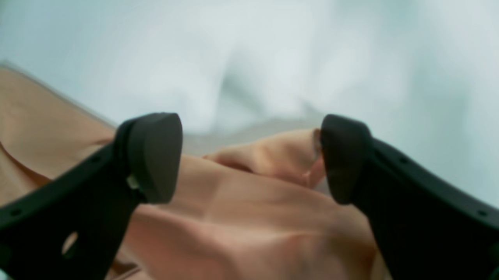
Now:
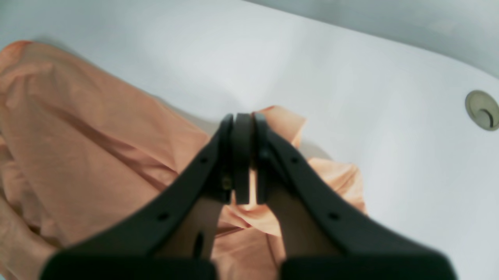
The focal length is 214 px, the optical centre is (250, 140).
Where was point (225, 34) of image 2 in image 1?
out of view
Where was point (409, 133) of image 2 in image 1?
out of view
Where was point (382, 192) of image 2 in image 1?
out of view
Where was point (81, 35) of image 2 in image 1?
out of view
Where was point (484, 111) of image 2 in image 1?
out of view
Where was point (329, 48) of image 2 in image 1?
out of view
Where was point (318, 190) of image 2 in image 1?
on the gripper
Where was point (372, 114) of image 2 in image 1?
out of view
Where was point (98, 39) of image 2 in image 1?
out of view
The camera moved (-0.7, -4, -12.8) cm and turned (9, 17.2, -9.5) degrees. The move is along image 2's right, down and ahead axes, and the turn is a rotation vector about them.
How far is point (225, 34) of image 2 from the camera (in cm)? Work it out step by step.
Same point in image 1: out of view, so can't triangulate
Depth by eye ≈ 36.1 cm
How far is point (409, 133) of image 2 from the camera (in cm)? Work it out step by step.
Same point in image 1: out of view, so can't triangulate
Depth by eye ≈ 30.0 cm
